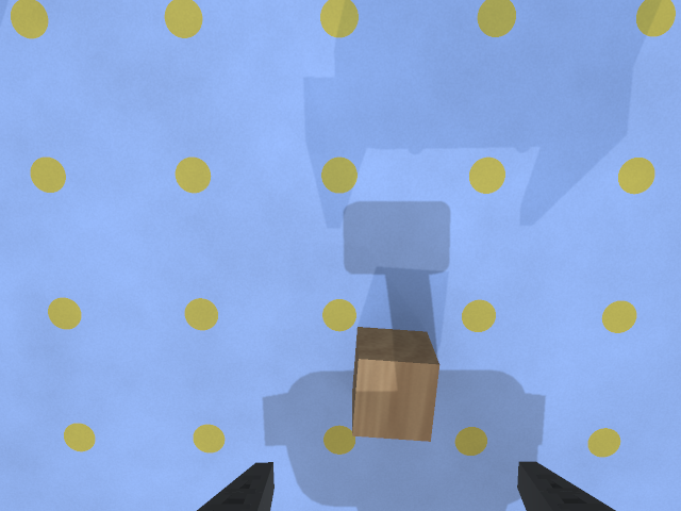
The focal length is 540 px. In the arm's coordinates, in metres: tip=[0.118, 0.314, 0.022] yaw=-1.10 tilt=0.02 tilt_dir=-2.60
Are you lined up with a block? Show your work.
Block: pixel (394, 384)
Where the gripper would land: (385, 398)
Error right in the picture ≈ 0.002 m
Error up in the picture ≈ 0.004 m
Picture right, in the arm's axes = (cos(yaw), sin(yaw)) = (cos(-1.10), sin(-1.10)) = (0.454, -0.891)
Picture up, in the arm's axes = (-sin(yaw), cos(yaw)) = (0.891, 0.454)
Move = error right × picture right + error up × picture up = 0.002 × (0.454, -0.891) + 0.004 × (0.891, 0.454) = (0.004, 0.000) m
New position = tip + move = (0.118, 0.314) + (0.004, 0.000) = (0.122, 0.314) m
Length of the move = √(0.004² + 0.000²) = 0.004 m
Lined up (within 0.02 m)? 0.004 < 0.02, so yes
